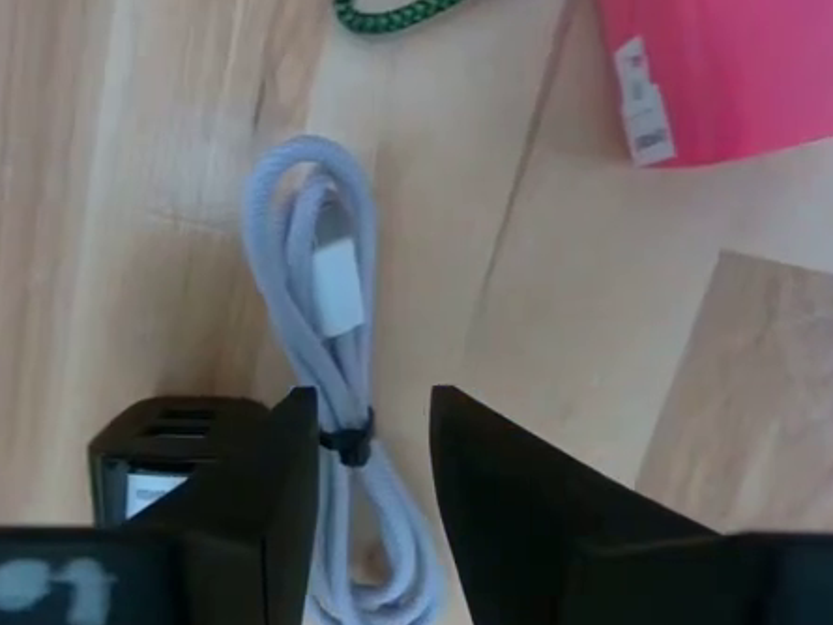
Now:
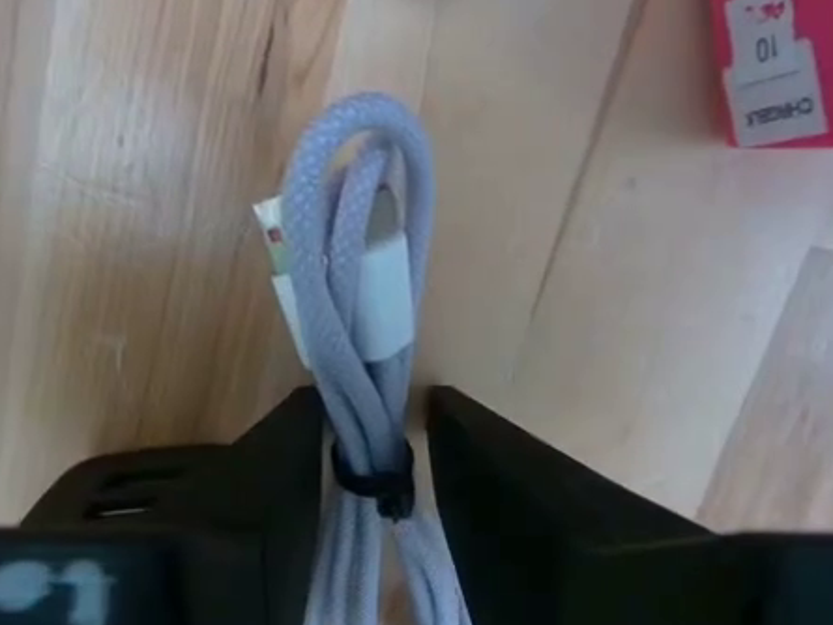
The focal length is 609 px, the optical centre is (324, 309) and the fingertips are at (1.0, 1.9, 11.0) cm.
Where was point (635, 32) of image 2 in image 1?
[554, 77]
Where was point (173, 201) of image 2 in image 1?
[190, 213]
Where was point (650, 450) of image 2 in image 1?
[591, 427]
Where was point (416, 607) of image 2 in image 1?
[387, 550]
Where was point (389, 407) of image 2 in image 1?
[348, 377]
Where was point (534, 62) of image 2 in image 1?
[472, 103]
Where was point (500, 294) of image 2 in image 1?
[452, 289]
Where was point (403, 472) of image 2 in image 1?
[363, 429]
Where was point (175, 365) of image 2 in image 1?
[193, 339]
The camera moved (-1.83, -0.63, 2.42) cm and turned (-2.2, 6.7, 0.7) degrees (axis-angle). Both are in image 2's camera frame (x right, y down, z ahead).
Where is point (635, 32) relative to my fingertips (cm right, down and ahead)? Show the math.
Same point in image 1: (554, 77)
Lens distortion: small
Without the rotation = (554, 77) rotated by (2.2, -6.7, -0.7) degrees = (476, 56)
Disparity in x = 476 - 635 = -159 px
Pixels from centre = 476 - 324 = 152 px
Depth = (focal length × move right - pixels from centre × move ahead) / disparity = (609 × (-1.83) - 152 × 2.42) / (-159) = (-1114.47 - 367.84) / (-159) = -1482.31 / (-159) = 9.3 cm
Right of the camera = (x - centre x) × depth / focal length = (635 - 324) × 9.3 / 609 = 4.7 cm
Down from the camera = (y - centre y) × depth / focal length = (32 - 309) × 9.3 / 609 = -4.2 cm
From the fingertips = (right, down, depth) - fingertips = (4.7, -4.2, 9.3) - (1.0, 1.9, 11.0) = (3.7, -6.1, -1.7) cm
Between the fingers? no
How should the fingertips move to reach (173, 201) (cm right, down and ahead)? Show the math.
Same point in image 1: (190, 213)
Lens distortion: small
Without the rotation = (190, 213) rotated by (2.2, -6.7, -0.7) degrees = (110, 187)
Disparity in x = 110 - 173 = -63 px
Pixels from centre = 110 - 324 = -214 px
Depth = (focal length × move right - pixels from centre × move ahead) / disparity = (609 × (-1.83) - (-214) × 2.42) / (-63) = (-1114.47 - (-517.88)) / (-63) = -596.59 / (-63) = 9.5 cm
Right of the camera = (x - centre x) × depth / focal length = (173 - 324) × 9.5 / 609 = -2.4 cm
Down from the camera = (y - centre y) × depth / focal length = (201 - 309) × 9.5 / 609 = -1.7 cm
From the fingertips = (right, down, depth) - fingertips = (-2.4, -1.7, 9.5) - (1.0, 1.9, 11.0) = (-3.4, -3.6, -1.5) cm
Between the fingers? no
